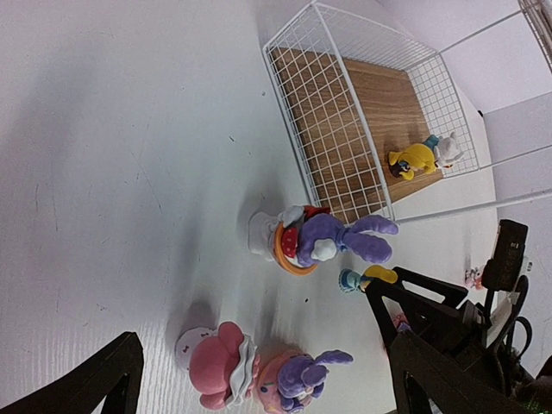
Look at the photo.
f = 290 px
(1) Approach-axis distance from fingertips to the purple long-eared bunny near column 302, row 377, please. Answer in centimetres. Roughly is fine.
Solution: 4 cm
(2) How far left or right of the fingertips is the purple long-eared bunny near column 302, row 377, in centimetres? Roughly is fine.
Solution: right: 2 cm
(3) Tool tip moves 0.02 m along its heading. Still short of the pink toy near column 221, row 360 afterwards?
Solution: yes
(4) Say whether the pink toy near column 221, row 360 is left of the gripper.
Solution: yes
